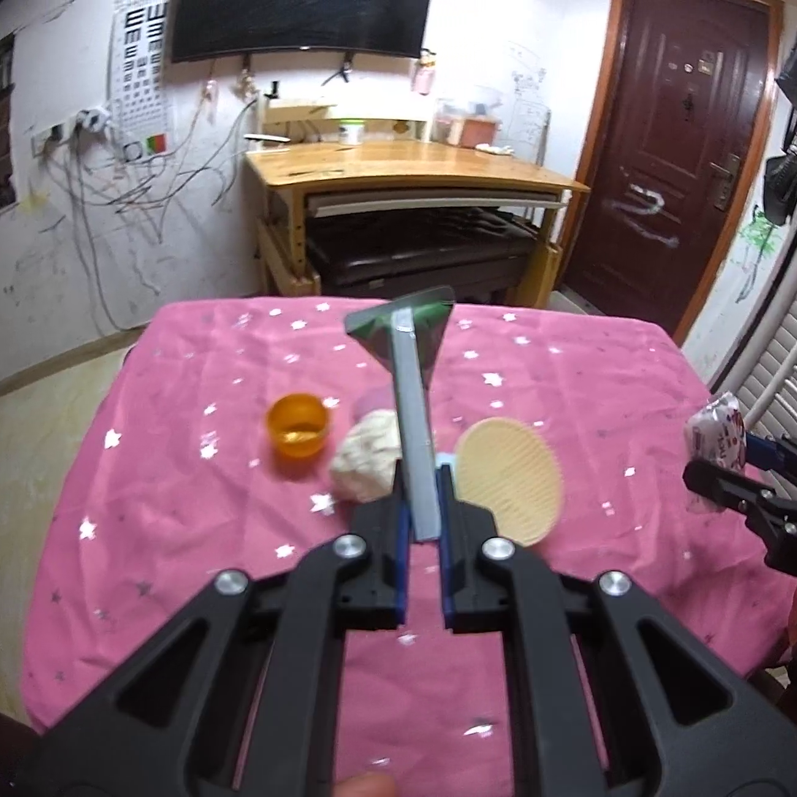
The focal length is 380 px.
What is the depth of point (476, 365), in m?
0.307
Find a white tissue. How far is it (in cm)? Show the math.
Pixel: (362, 466)
Opposite edges: (354, 500), (378, 409)
Span in pixels = √((378 − 354)² + (500 − 409)²) = 94 px
Actual span ≈ 5.0 cm
Distance = focal length × actual span / span in pixels = 380 × 5.0 / 94 = 20.2 cm
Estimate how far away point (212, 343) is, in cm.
28.7
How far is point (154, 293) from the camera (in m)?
1.261
